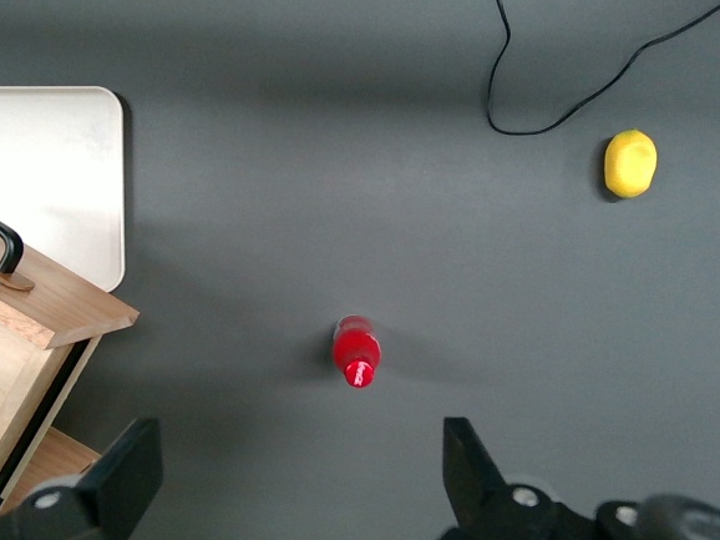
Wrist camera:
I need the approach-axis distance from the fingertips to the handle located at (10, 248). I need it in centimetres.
21.6
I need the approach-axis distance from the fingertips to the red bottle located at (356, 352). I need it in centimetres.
31.1
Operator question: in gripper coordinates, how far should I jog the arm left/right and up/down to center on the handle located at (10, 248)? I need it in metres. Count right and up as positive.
(-0.235, 0.036)
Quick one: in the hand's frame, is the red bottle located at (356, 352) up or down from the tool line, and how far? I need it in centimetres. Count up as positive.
-7.6
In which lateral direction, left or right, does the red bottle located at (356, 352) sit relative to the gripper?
right
